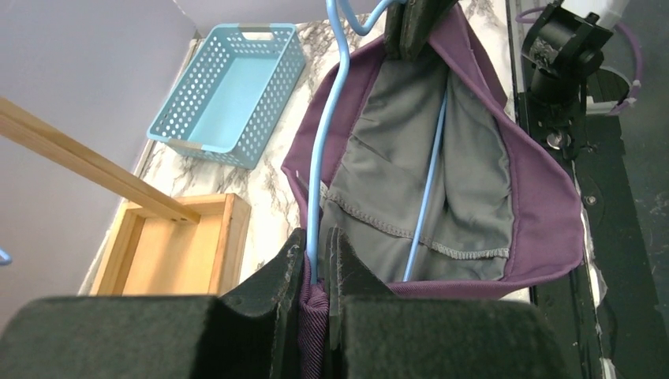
you're the gripper. is the skirt at <540, 197> less than 0.094m from your fingertips?
(A) No
(B) Yes
(A) No
